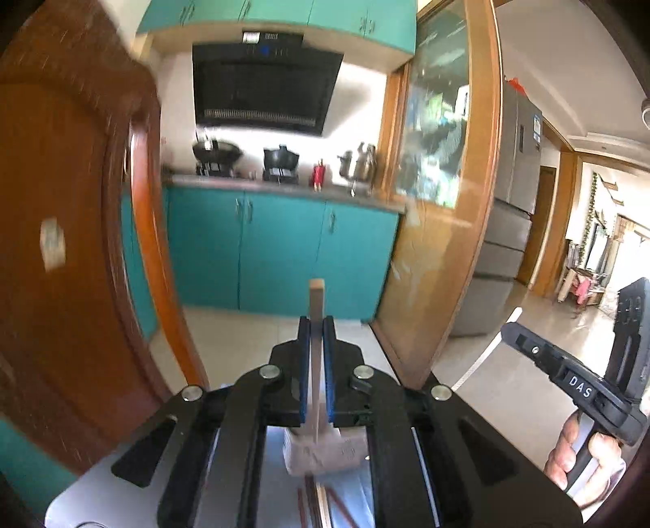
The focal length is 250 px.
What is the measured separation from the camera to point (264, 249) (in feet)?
4.12

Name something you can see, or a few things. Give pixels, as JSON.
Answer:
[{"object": "pale chopstick", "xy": [316, 308]}]

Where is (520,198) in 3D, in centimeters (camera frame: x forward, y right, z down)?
(117.7, 135.3, -41.6)

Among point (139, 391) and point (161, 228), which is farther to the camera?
point (161, 228)

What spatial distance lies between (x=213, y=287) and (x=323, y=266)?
0.61 metres

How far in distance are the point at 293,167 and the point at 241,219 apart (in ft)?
1.49

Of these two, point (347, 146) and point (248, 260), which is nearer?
point (248, 260)

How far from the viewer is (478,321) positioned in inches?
57.98

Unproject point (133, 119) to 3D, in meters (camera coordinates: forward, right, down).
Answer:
(0.172, -0.186, -0.146)

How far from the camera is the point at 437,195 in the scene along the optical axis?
103.7 cm

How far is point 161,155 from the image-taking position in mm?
1337

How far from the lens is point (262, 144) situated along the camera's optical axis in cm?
148.7

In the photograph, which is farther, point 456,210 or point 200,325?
point 200,325

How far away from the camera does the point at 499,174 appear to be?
1100 millimetres

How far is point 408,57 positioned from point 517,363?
88.00 inches

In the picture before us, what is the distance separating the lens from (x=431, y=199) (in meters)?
1.08

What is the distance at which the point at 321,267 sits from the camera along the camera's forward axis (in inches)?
53.26

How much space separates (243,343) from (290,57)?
1587mm
